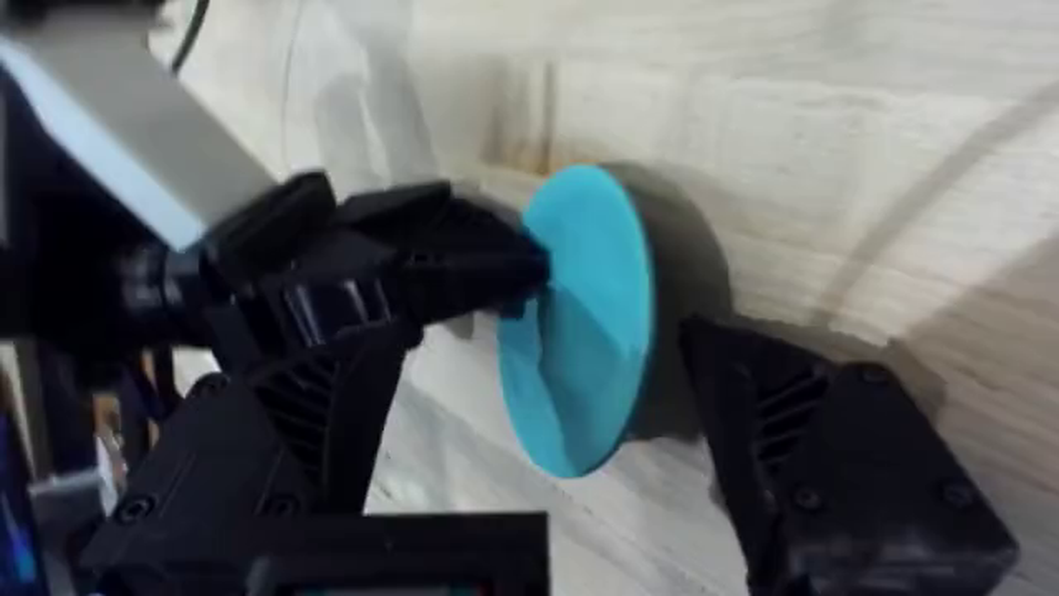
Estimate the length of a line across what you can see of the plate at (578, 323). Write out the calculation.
Actual size ~ 11.0 cm
Edges: (567, 477), (585, 167)
Apparent size = sqrt((585 - 567)**2 + (477 - 167)**2) = 311 px
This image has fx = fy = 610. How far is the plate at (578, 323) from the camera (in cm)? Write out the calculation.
Distance from the camera = focal length * actual size / apparent size = 610 * 11.0 / 311 = 21.6 cm
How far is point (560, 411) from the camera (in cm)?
22.7
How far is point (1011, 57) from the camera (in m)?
0.145
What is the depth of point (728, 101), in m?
0.197
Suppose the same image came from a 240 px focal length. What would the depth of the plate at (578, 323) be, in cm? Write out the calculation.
Distance from the camera = focal length * actual size / apparent size = 240 * 11.0 / 311 = 8.5 cm
